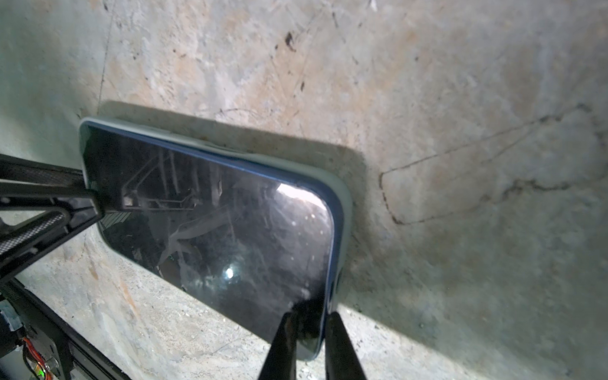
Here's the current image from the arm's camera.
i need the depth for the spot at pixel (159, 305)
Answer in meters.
Along the camera's viewing axis, the spot at pixel (159, 305) is 0.174 meters out.
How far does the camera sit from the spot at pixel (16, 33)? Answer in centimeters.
The range from the camera to the spot at pixel (16, 33) is 15.6 centimeters.
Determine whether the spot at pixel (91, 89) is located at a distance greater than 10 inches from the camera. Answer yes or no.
No
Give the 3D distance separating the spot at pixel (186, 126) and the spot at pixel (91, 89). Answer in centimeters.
Measured in 3D, the distance from the spot at pixel (186, 126) to the spot at pixel (91, 89) is 7.2 centimeters.
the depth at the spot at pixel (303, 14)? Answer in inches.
The z-distance from the camera to the spot at pixel (303, 14) is 3.1 inches.
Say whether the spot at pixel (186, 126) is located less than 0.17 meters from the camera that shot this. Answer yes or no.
Yes
